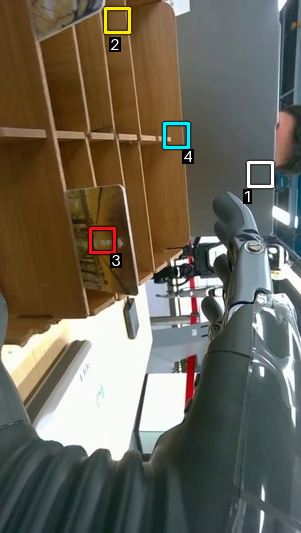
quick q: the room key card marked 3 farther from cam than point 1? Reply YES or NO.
NO
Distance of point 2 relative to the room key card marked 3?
About 5.8 inches
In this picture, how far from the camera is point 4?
About 9.1 inches
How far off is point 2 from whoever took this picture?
About 6.7 inches
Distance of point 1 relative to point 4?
About 5.9 inches
